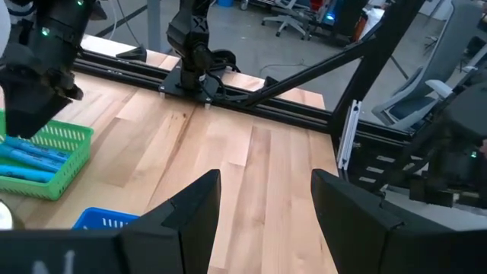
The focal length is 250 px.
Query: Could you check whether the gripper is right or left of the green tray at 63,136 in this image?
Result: right
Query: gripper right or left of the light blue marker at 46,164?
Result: right
